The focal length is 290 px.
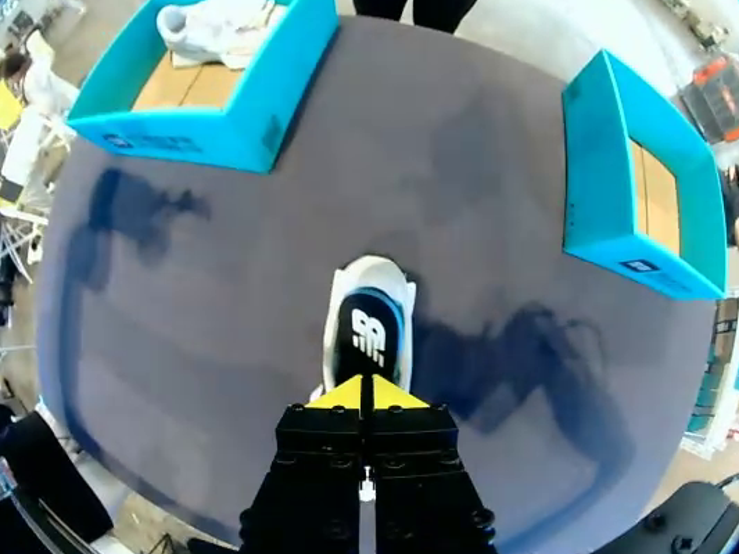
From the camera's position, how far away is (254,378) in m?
0.333

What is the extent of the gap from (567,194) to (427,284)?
0.836 feet

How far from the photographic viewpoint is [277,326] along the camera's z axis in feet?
1.102

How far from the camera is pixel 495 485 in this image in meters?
0.325

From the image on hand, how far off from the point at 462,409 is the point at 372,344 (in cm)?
18.2

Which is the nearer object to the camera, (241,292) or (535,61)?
(241,292)

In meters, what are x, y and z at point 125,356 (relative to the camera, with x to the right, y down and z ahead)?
(-0.390, 0.131, 0.333)

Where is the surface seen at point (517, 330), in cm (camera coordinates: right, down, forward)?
(19.0, 6.9, 33.6)

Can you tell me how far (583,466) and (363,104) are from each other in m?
0.685

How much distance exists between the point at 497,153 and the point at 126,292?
23.02 inches

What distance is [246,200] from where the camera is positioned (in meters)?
0.342

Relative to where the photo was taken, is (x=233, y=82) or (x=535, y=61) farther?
(x=535, y=61)

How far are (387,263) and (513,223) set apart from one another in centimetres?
20.4

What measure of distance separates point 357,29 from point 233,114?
31.3 cm

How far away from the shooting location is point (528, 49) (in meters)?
1.159

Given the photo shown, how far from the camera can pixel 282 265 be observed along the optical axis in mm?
339

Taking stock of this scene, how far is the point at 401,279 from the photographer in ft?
0.835

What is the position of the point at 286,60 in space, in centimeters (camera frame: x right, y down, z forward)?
(-9.6, -24.9, 25.8)

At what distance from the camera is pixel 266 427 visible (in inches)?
12.97

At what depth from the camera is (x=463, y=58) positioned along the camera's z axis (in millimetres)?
353

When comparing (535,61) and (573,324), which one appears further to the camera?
(535,61)
